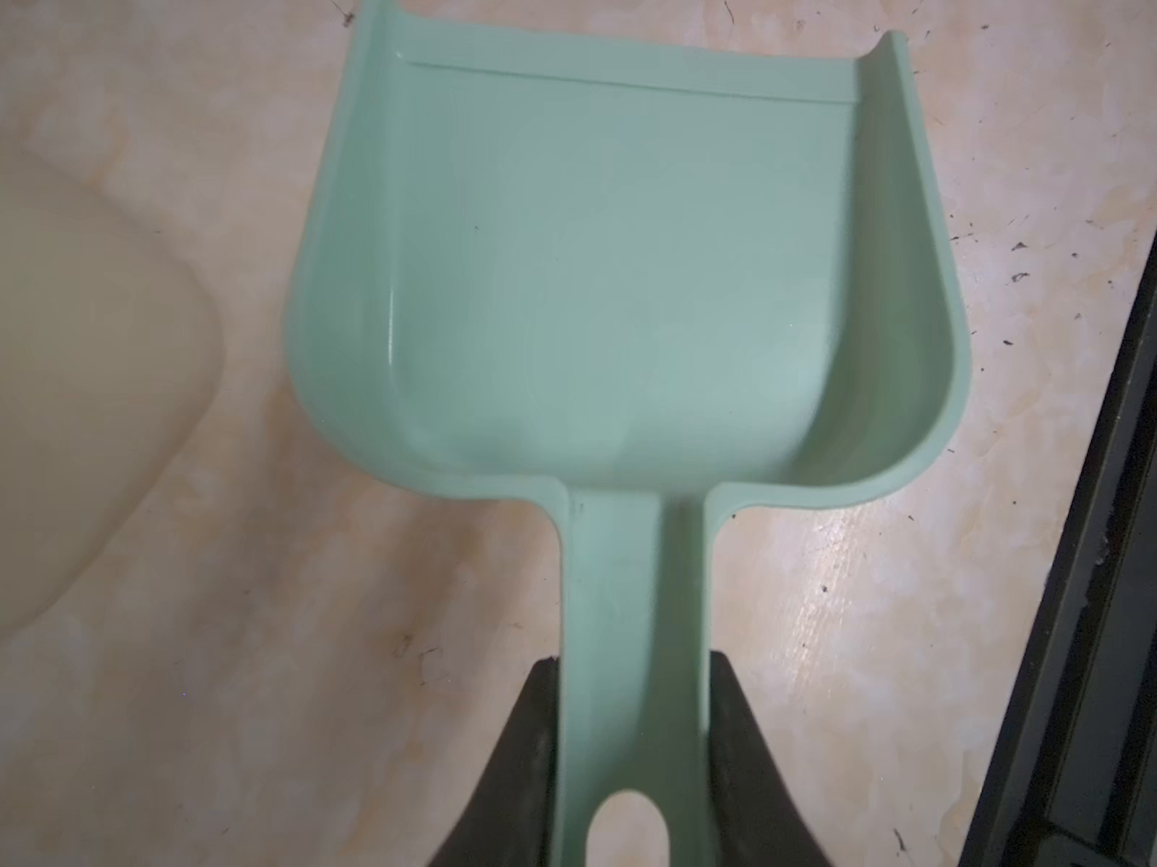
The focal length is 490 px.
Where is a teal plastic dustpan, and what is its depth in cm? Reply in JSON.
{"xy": [625, 314], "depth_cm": 12.7}
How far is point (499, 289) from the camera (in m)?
0.126
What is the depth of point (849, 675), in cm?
20.7
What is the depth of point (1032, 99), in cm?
24.1
